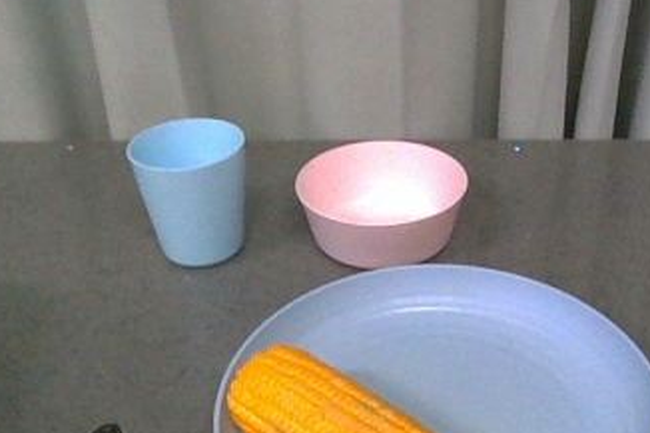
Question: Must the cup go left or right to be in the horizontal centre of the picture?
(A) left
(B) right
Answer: (B)

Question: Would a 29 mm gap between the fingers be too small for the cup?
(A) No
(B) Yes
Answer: (B)

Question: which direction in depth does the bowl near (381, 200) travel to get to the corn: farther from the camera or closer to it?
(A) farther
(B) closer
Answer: (B)

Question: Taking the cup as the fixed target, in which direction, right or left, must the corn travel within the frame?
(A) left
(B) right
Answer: (A)

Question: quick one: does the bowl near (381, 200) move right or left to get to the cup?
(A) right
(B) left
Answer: (B)

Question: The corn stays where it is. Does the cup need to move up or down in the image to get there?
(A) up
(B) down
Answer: (B)

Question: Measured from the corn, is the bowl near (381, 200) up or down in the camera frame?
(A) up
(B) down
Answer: (A)

